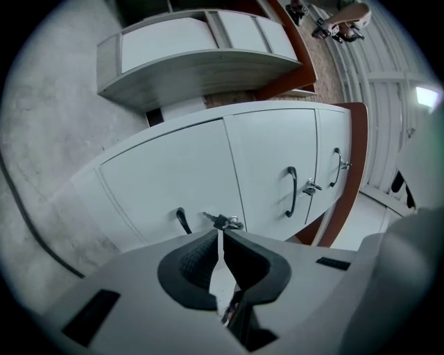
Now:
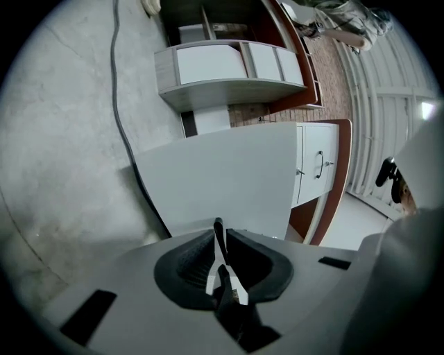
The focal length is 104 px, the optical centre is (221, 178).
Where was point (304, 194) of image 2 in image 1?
[314, 209]
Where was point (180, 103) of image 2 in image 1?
[138, 99]
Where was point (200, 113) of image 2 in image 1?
[169, 110]
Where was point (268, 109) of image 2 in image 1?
[254, 97]
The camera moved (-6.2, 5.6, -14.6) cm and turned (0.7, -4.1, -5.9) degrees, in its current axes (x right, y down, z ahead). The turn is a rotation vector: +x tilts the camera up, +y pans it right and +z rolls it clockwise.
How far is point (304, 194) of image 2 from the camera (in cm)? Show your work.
Match in image 1: (314, 209)
Lens distortion: too large to triangulate
Depth ≈ 36.9 cm
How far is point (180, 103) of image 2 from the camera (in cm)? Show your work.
Match in image 1: (138, 99)
Lens distortion: too large to triangulate
Depth ≈ 46.5 cm
